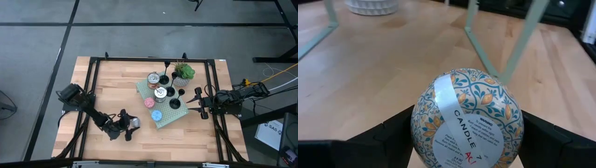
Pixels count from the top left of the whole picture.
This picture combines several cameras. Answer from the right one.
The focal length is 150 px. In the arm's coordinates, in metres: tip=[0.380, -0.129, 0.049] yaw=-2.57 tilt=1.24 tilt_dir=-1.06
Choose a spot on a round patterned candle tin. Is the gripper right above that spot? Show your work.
Round patterned candle tin: pixel (467, 116)
Going straight down, the gripper lands at: (462, 112)
Gap right in the image ≈ -0.005 m (measured parallel to the ground, though from here the point appears right of the landing spot)
Gap up in the image ≈ -0.028 m
Image right, in the arm's axes = (cos(yaw), sin(yaw)) = (cos(-2.57), sin(-2.57)) = (-0.841, -0.541)
Image up, in the arm's axes = (-sin(yaw), cos(yaw)) = (0.541, -0.841)
Move = gap right · image right + gap up · image up = -0.005 · (-0.841, -0.541) + (-0.028) · (0.541, -0.841) = (-0.011, 0.026) m
Target = tip + move = (0.380, -0.129) + (-0.011, 0.026) = (0.369, -0.103) m
Distance to move = √((-0.011)² + 0.026²) = 0.028 m
Lined up (within 0.02 m)? 0.028 ≥ 0.02, so no
